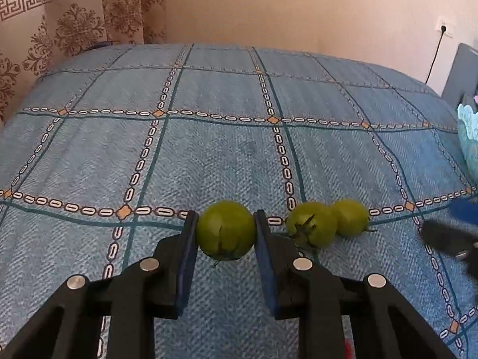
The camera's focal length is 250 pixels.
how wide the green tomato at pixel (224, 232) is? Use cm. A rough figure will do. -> Roughly 3cm
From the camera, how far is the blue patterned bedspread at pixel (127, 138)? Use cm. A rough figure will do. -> Roughly 23cm
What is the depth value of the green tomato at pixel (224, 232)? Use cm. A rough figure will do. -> Roughly 10cm
